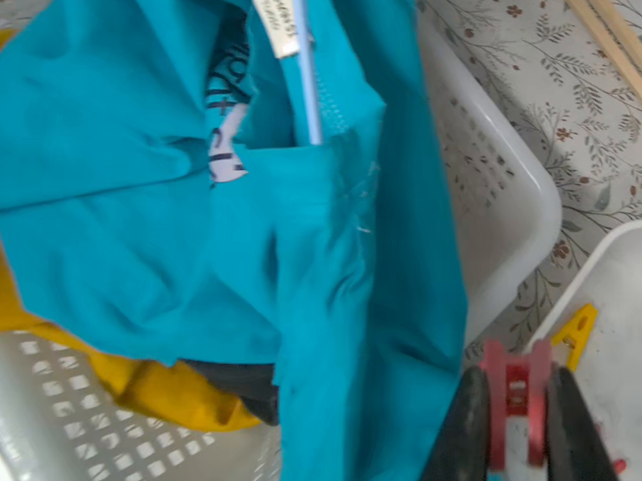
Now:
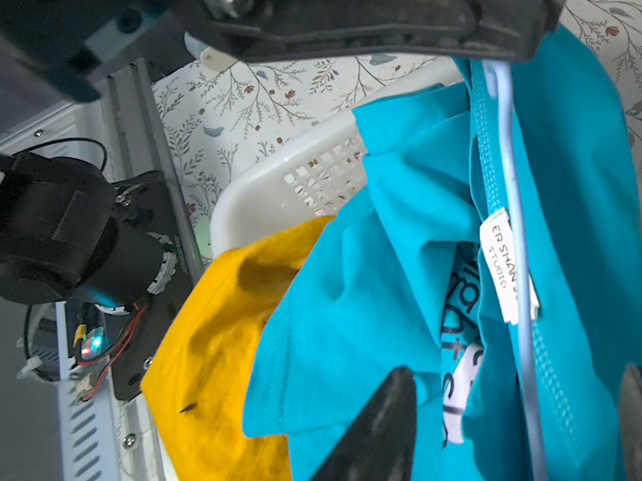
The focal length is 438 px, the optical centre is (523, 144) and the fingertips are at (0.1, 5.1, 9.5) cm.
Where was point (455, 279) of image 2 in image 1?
[221, 54]
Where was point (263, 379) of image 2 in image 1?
out of view
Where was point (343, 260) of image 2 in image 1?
[66, 20]
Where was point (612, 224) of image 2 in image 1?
[387, 13]
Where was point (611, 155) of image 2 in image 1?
out of view
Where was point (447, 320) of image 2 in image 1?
[212, 84]
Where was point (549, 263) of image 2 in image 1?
[320, 8]
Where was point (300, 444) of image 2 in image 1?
[16, 223]
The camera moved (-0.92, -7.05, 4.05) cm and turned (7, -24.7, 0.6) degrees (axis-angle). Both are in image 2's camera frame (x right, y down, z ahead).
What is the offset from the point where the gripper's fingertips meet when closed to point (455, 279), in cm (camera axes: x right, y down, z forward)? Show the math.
Same point in image 1: (221, 54)
Lens distortion: small, but non-square pixels can throw off triangulation
Estimated depth ~ 18.6 cm
Right of the camera ~ -2.9 cm
Down from the camera ~ 5.4 cm
From the fingertips = (right, down, depth) - fingertips = (-2.9, 5.4, 18.6) - (0.1, 5.1, 9.5) = (-3.0, 0.3, 9.1) cm
Between the fingers? no
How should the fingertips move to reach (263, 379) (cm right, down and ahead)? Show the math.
Same point in image 1: out of view, so can't triangulate
Estimated depth ~ 20.1 cm
Right of the camera ~ -11.9 cm
Down from the camera ~ 10.1 cm
From the fingertips = (right, down, depth) - fingertips = (-11.9, 10.1, 20.1) - (0.1, 5.1, 9.5) = (-12.0, 5.0, 10.6) cm
Between the fingers? no
